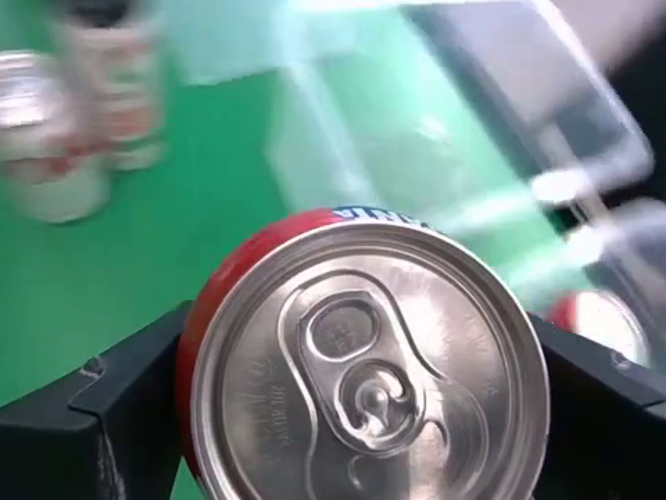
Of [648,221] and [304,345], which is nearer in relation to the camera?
[304,345]

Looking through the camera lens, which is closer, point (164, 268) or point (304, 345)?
point (304, 345)

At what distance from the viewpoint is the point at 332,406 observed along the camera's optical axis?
0.239ft

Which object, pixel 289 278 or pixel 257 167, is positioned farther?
pixel 257 167

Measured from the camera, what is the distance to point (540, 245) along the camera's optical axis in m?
0.495

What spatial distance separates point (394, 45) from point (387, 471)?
0.557 meters

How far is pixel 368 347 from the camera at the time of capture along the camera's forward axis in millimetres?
76

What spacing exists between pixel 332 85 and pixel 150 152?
0.217m

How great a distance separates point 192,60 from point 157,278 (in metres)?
0.233

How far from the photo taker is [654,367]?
1.496 ft

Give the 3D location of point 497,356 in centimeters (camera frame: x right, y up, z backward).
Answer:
(2.8, -1.8, -7.9)

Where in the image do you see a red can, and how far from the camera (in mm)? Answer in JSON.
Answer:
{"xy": [366, 368], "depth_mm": 75}

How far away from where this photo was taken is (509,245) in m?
0.481

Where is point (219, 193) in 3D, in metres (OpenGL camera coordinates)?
(-0.102, 0.050, -0.401)

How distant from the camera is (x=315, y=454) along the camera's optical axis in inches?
2.82

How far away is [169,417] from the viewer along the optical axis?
7.9 centimetres

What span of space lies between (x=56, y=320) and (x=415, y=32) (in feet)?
1.674

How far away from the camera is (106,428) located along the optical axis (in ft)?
0.192
